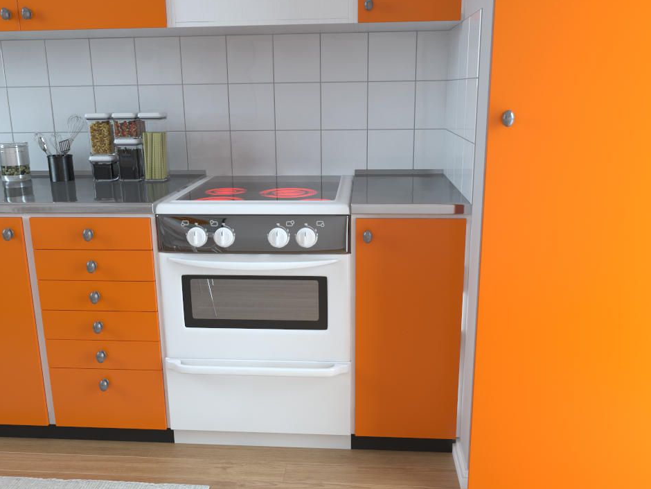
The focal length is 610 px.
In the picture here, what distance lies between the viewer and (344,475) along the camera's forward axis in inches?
77.6

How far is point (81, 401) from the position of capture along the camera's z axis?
2101 millimetres

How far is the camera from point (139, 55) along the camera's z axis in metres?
2.46

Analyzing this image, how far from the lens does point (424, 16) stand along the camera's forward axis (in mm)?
2021

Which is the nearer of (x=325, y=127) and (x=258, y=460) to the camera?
(x=258, y=460)

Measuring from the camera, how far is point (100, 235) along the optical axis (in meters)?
1.95

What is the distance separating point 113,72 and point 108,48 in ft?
0.31

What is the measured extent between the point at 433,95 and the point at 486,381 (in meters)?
1.20

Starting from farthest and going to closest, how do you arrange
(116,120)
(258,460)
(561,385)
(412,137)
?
(412,137) > (116,120) > (258,460) > (561,385)

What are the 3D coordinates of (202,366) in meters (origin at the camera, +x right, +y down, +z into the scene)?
(-0.40, 0.40, 1.99)

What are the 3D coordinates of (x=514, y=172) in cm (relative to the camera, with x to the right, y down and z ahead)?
(48, -18, 156)

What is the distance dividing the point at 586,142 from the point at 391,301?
74 cm

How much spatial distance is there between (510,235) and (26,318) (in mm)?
1566

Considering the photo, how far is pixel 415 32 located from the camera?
7.79 feet

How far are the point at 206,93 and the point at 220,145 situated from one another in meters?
0.21

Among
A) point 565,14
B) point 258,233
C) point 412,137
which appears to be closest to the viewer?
point 565,14

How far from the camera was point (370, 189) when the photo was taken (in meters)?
2.12

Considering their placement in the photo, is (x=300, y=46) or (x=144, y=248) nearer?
(x=144, y=248)

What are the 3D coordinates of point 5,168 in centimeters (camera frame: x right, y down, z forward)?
(-126, -30, 239)

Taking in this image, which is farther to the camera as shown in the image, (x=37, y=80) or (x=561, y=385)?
(x=37, y=80)

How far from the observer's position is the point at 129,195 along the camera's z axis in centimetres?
206

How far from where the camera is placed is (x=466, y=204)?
1.85 metres

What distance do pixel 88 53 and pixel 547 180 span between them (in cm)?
187
